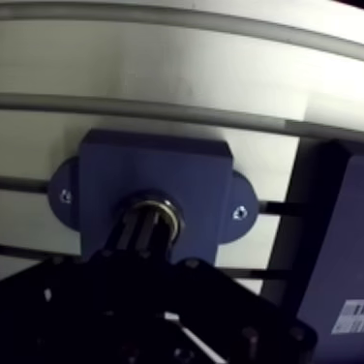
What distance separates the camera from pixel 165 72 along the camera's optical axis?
183 millimetres

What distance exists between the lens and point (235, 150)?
0.658 ft

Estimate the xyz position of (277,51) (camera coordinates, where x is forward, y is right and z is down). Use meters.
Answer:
(0.178, 0.048, -0.067)

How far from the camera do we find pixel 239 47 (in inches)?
6.98

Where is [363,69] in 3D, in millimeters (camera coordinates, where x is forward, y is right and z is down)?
(180, 99, -63)

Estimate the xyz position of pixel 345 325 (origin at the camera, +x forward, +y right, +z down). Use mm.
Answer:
(253, 126, 112)

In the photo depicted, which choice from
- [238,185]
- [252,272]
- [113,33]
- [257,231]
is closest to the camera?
[113,33]

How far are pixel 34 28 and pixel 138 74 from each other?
6.2cm

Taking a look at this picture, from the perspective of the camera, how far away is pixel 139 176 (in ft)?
0.588

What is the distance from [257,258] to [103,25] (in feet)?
0.539

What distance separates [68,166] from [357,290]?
0.210m

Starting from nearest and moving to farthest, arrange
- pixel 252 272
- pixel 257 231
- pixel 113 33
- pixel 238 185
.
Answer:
pixel 113 33
pixel 238 185
pixel 257 231
pixel 252 272

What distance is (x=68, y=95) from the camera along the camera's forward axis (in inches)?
7.34

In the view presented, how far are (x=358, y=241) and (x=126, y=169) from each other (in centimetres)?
15.4

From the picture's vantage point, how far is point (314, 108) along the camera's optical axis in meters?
0.191

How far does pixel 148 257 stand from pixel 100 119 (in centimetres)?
9.5

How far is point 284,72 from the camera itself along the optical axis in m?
0.183

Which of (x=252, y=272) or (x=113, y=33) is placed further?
(x=252, y=272)

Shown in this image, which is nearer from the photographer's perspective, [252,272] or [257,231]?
[257,231]

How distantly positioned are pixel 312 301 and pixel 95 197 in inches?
6.48

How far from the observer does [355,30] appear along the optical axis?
17.3 cm

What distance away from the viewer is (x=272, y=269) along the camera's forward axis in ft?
0.789

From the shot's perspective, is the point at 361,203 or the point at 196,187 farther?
the point at 361,203
